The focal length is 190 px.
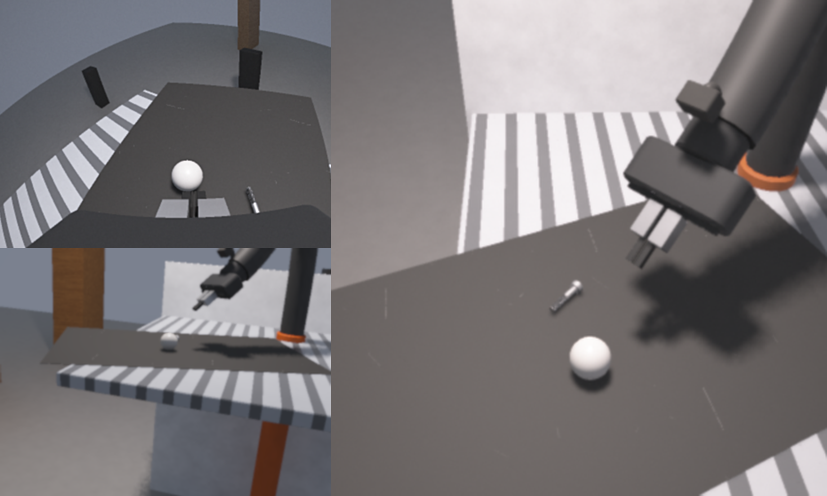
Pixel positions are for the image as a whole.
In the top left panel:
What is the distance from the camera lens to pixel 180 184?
232 mm

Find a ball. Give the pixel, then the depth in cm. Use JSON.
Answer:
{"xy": [187, 176], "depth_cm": 22.9}

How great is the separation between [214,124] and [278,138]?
12.4cm

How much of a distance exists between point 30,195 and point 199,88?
462 millimetres

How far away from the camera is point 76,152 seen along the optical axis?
368mm

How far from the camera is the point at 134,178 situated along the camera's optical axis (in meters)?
0.29

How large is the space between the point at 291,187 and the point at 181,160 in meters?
0.18

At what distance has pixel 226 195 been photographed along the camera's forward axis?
234 mm

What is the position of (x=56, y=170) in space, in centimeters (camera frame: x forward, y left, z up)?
(34.0, 23.1, -9.2)

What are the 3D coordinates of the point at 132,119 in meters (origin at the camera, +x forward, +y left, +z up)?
(0.413, 0.072, 0.010)

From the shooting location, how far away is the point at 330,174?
0.20 m

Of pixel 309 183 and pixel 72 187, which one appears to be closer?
pixel 309 183

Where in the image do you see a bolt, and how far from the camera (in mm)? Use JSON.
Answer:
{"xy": [253, 200], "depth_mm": 207}

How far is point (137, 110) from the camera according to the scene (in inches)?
17.16

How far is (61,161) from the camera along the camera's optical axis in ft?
1.17

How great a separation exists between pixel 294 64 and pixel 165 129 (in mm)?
2723

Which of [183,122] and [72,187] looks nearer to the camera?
[72,187]

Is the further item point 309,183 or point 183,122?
point 183,122

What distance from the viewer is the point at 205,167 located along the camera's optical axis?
0.28 metres
